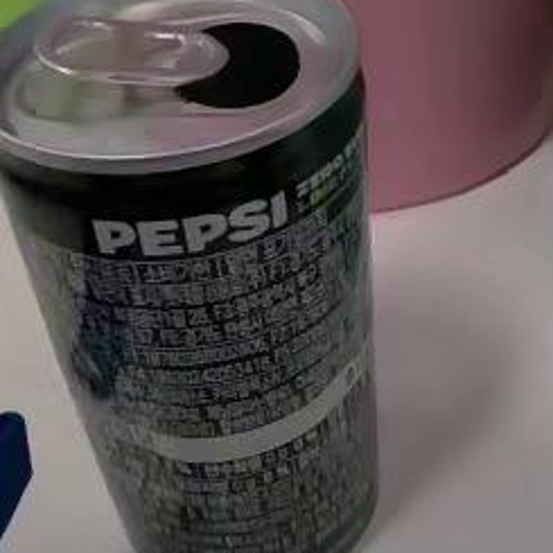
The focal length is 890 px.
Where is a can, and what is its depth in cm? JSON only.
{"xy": [186, 204], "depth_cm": 10.4}
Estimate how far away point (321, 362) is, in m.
0.13
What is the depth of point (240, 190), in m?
0.10
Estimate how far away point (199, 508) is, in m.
0.14
